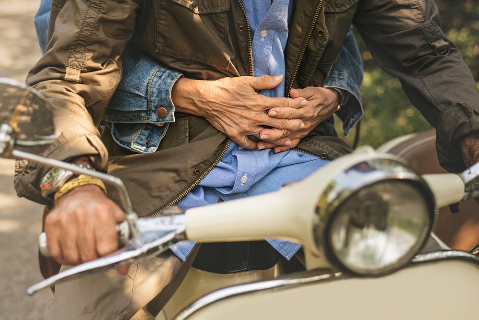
need width of the headlight glass
11.4 cm.

narrower than 9 cm, the denim jacket cuff at pixel (351, 103)?
Yes.

For a two-finger grasp, how wide is the brake lever?
2.1 cm.

Using depth, how far is the brake lever at pixel (130, 252) from the beaded bracelet at pixel (78, 183)?
13.9 cm.

